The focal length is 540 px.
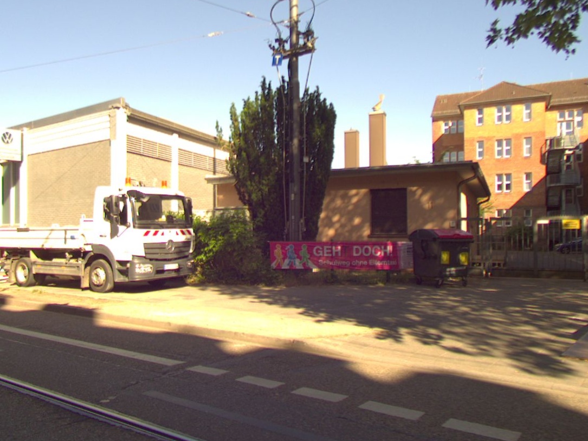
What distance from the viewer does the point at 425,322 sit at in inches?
372

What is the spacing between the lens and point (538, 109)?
71237 mm

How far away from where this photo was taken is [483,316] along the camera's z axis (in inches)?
406

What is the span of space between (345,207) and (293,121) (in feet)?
15.7

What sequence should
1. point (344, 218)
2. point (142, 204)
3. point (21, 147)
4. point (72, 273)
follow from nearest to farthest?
point (72, 273)
point (142, 204)
point (344, 218)
point (21, 147)

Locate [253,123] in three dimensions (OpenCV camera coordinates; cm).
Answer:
(-116, -266, 1534)

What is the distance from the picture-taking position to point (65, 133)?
63.1 feet

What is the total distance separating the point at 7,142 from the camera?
2008cm

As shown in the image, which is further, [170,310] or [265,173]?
[265,173]

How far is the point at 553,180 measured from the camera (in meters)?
75.6

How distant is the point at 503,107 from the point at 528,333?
227 feet

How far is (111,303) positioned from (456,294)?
802 centimetres

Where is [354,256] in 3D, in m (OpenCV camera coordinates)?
(1.52, 0.92, 14.50)

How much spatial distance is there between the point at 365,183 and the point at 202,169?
299 inches

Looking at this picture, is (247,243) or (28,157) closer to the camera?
(247,243)

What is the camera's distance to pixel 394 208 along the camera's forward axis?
18224mm

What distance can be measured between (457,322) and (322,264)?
5161mm

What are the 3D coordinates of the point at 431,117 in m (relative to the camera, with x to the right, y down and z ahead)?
(19.09, -14.14, 81.06)

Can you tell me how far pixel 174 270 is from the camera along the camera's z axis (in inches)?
529

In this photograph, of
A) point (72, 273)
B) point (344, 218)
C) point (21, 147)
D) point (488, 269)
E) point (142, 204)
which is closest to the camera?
point (72, 273)

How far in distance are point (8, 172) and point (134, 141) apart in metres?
7.12

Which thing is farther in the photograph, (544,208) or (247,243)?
(544,208)

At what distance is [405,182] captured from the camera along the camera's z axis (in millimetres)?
18047
